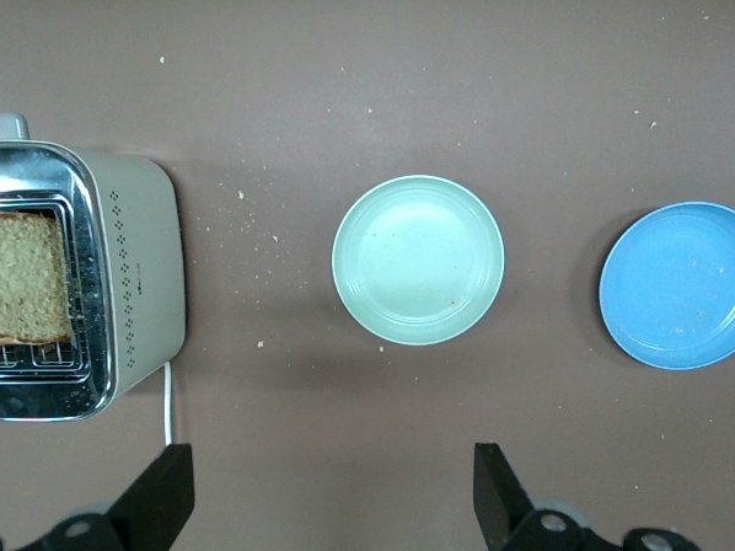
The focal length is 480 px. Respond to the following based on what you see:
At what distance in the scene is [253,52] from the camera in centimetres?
54.2

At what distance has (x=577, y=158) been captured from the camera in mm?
550

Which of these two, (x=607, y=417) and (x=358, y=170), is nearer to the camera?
(x=358, y=170)

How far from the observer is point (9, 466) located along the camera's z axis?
63.2 centimetres

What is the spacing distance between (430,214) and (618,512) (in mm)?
460

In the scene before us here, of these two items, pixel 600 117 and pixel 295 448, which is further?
pixel 295 448

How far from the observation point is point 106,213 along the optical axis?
16.17 inches

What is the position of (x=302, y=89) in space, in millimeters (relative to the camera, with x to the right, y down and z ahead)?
(-75, -215, 546)

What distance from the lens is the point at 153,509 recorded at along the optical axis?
0.401 ft

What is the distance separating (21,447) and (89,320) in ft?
1.190

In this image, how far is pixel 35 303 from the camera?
1.277ft

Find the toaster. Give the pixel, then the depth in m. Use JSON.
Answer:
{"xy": [140, 282], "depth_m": 0.465}

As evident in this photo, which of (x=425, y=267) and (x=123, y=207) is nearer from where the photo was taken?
(x=123, y=207)

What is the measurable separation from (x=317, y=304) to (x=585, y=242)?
32.9 centimetres

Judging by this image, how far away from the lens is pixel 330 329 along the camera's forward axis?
59.0cm

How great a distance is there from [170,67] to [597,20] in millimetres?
489

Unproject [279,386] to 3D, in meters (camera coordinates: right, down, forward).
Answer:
(-0.111, 0.141, 0.603)

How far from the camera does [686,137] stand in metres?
0.544
